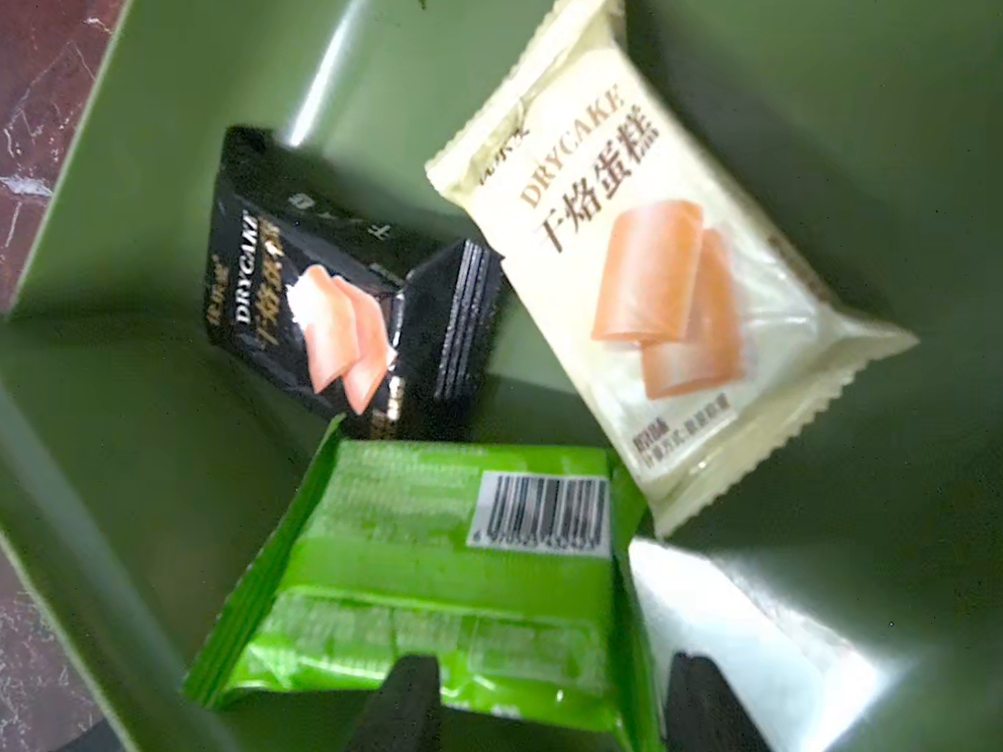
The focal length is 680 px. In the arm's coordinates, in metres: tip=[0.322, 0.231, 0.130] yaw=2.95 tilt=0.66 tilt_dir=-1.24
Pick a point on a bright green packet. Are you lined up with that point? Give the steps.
Bright green packet: at (436, 575)
Where the gripper would land if lowered straight down: (578, 660)
Gap right in the picture ≈ -0.027 m
Gap up in the picture ≈ 0.009 m
Picture right, in the arm's axes = (cos(yaw), sin(yaw)) = (cos(2.95), sin(2.95)) = (-0.982, 0.190)
Picture up, in the arm's axes = (-sin(yaw), cos(yaw)) = (-0.190, -0.982)
Move = gap right × picture right + gap up × picture up = -0.027 × (-0.982, 0.190) + 0.009 × (-0.190, -0.982) = (0.025, -0.014) m
New position = tip + move = (0.322, 0.231) + (0.025, -0.014) = (0.347, 0.217) m
Distance to move = √(0.025² + (-0.014)²) = 0.029 m
Lined up (within 0.02 m)? 0.029 ≥ 0.02, so no
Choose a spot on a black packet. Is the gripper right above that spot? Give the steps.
Black packet: at (330, 292)
Where the gripper would land if lowered straight down: (578, 660)
Gap right in the picture ≈ -0.061 m
Gap up in the picture ≈ 0.057 m
Picture right, in the arm's axes = (cos(yaw), sin(yaw)) = (cos(2.95), sin(2.95)) = (-0.982, 0.190)
Picture up, in the arm's axes = (-sin(yaw), cos(yaw)) = (-0.190, -0.982)
Move = gap right × picture right + gap up × picture up = -0.061 × (-0.982, 0.190) + 0.057 × (-0.190, -0.982) = (0.049, -0.068) m
New position = tip + move = (0.322, 0.231) + (0.049, -0.068) = (0.371, 0.163) m
Distance to move = √(0.049² + (-0.068)²) = 0.084 m
Lined up (within 0.02 m)? 0.084 ≥ 0.02, so no
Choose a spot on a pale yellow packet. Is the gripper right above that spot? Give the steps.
Pale yellow packet: at (653, 272)
Where the gripper would land if lowered straight down: (578, 660)
Gap right in the picture ≈ 0.009 m
Gap up in the picture ≈ 0.058 m
Picture right, in the arm's axes = (cos(yaw), sin(yaw)) = (cos(2.95), sin(2.95)) = (-0.982, 0.190)
Picture up, in the arm's axes = (-sin(yaw), cos(yaw)) = (-0.190, -0.982)
Move = gap right × picture right + gap up × picture up = 0.009 × (-0.982, 0.190) + 0.058 × (-0.190, -0.982) = (-0.020, -0.055) m
New position = tip + move = (0.322, 0.231) + (-0.020, -0.055) = (0.302, 0.176) m
Distance to move = √((-0.020)² + (-0.055)²) = 0.059 m
Lined up (within 0.02 m)? 0.059 ≥ 0.02, so no
